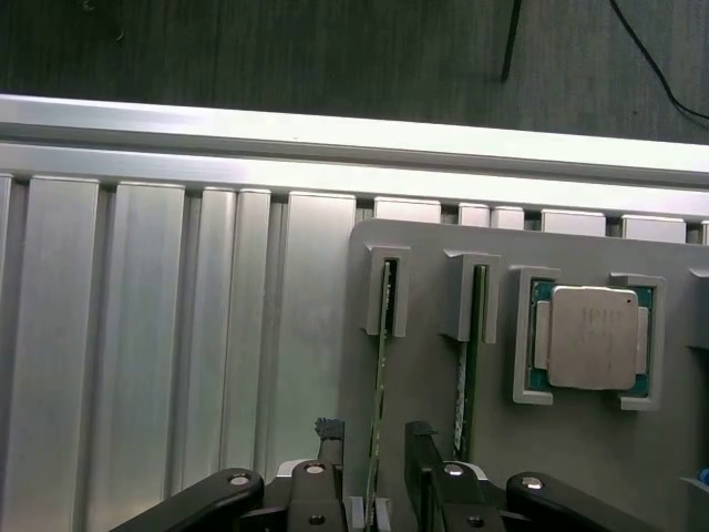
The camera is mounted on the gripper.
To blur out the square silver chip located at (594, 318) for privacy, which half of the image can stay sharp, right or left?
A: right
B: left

B

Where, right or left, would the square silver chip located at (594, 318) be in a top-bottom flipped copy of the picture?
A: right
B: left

A

